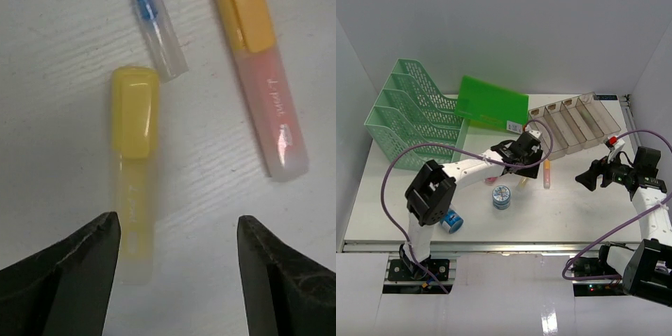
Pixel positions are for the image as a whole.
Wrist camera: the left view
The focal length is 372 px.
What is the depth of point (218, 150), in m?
0.208
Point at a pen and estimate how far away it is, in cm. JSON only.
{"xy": [148, 9], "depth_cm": 18.1}
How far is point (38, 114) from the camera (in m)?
0.186
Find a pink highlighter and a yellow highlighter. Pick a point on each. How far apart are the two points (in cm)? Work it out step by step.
Pink highlighter: pixel (263, 74), depth ≈ 19.0 cm
Yellow highlighter: pixel (132, 168), depth ≈ 18.9 cm
Gap across the image ≈ 8.3 cm
Depth gap = 19.0 - 18.9 = 0.1 cm
Total distance = √(gap across the image² + depth gap²) = √(8.3² + 0.1²) = 8.3 cm
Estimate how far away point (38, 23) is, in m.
0.177
